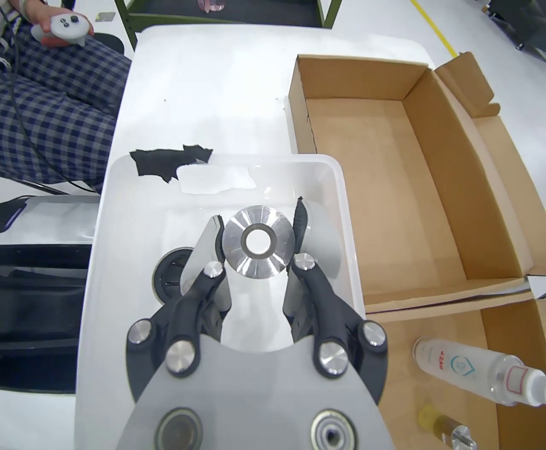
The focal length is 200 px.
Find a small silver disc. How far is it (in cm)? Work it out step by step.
Pixel: (257, 258)
Edge pixels: (258, 205), (258, 278)
Span in the image = 278 - 205 = 73 px
Physical span ≈ 3.9 cm
Distance from the camera = focal length · physical span / span in the image = 200 · 3.9 / 73 = 10.7 cm
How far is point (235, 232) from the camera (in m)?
0.109
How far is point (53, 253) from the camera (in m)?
0.466
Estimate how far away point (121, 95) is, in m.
0.421
